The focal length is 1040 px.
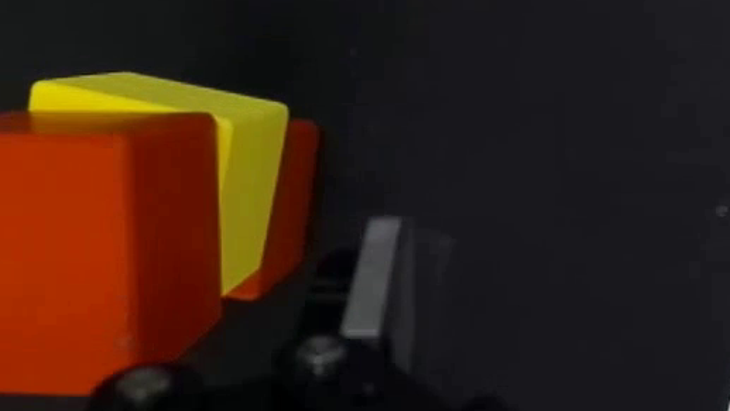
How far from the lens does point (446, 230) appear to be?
35.0 centimetres

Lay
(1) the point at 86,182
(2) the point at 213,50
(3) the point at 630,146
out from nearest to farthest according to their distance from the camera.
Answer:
(1) the point at 86,182
(3) the point at 630,146
(2) the point at 213,50

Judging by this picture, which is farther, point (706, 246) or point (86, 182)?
point (706, 246)

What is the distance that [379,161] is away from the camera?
13.74 inches

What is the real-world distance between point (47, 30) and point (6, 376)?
0.180 m

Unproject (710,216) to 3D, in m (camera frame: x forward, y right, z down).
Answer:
(0.330, 0.114, 0.004)

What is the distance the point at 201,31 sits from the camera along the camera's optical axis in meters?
0.351

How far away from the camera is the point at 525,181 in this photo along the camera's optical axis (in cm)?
34.0

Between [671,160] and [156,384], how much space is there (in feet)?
0.809

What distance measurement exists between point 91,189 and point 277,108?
97 mm

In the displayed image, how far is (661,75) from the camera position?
0.321 metres

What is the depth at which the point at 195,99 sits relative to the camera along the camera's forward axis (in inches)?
10.59

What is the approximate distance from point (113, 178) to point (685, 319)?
215 millimetres

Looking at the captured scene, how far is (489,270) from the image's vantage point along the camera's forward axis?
1.151ft

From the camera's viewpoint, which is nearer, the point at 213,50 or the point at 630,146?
the point at 630,146

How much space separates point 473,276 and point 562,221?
3.6 centimetres

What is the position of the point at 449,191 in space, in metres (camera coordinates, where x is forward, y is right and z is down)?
(0.346, 0.029, -0.005)

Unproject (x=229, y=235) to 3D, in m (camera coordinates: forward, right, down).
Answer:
(0.261, -0.032, 0.007)

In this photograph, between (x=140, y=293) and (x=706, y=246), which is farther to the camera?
(x=706, y=246)

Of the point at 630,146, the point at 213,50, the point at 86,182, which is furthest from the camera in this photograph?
the point at 213,50

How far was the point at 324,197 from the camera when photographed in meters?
0.357

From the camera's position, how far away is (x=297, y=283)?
0.366 meters
